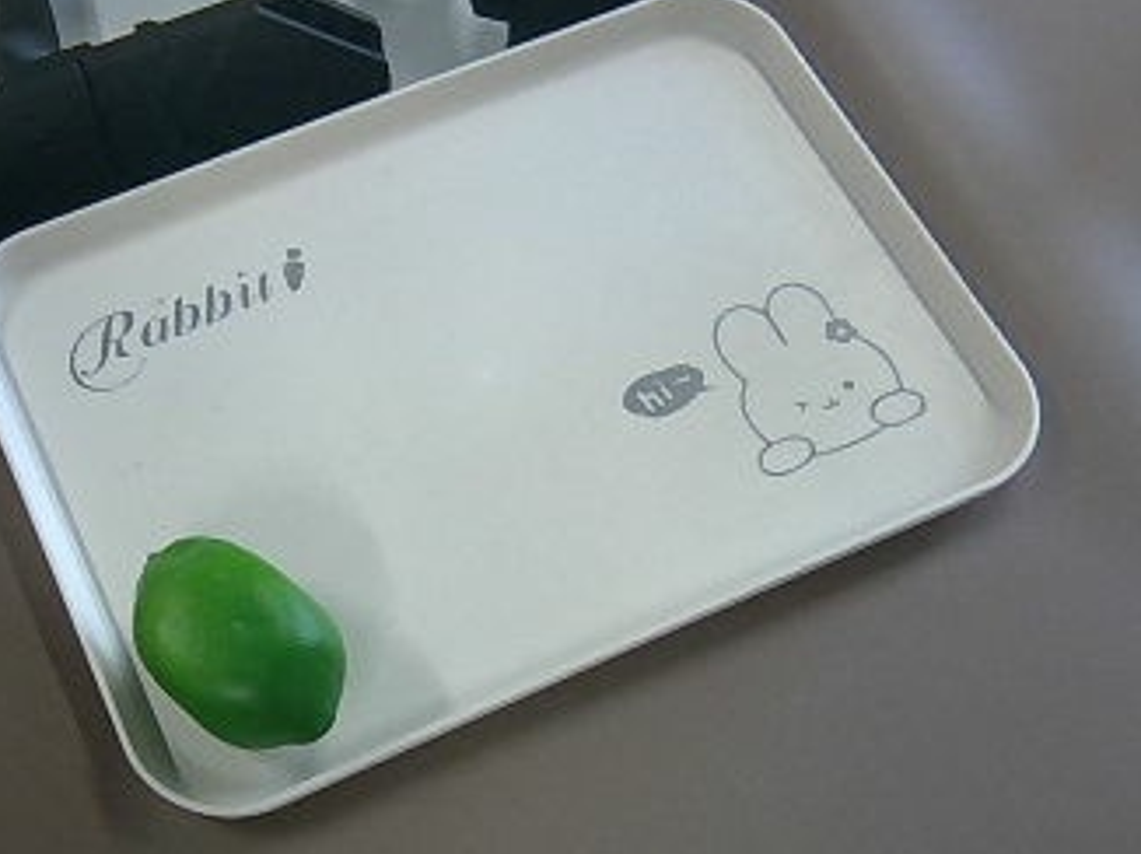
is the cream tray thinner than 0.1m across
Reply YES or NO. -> NO.
